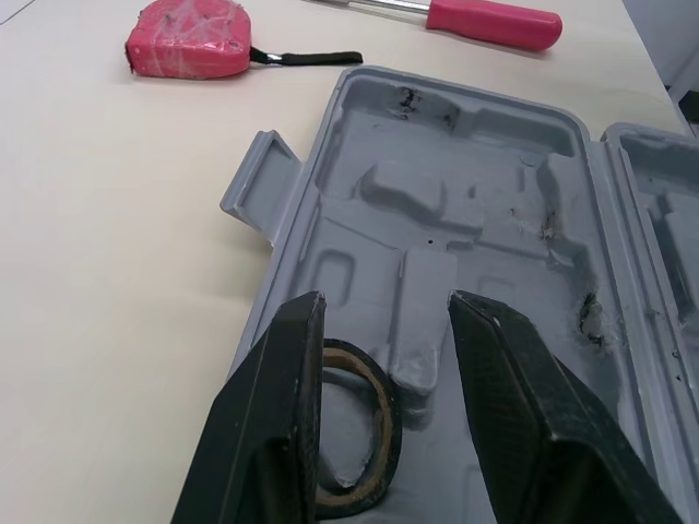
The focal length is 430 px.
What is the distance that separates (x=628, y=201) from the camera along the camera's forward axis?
17.3cm

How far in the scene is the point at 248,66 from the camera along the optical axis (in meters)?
0.231

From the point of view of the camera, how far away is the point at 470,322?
0.274 feet

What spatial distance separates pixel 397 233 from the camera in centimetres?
16.5

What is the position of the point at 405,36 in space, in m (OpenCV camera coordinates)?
(0.036, -0.152, 0.286)

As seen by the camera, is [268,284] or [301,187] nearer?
[268,284]

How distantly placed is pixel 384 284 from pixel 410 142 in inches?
3.39

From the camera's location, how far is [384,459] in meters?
0.111

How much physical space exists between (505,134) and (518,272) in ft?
0.264

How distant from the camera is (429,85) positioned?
20.6 centimetres

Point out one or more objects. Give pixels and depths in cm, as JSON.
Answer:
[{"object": "tape roll", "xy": [356, 437], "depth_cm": 11.7}]

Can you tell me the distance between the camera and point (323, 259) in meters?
0.155

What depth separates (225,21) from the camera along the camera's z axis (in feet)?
0.760

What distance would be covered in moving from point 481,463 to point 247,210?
94mm

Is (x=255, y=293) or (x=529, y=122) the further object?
(x=529, y=122)

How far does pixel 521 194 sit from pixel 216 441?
0.553ft

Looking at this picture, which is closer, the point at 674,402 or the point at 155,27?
the point at 674,402

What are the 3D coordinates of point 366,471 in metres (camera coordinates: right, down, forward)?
(0.004, 0.054, 0.112)
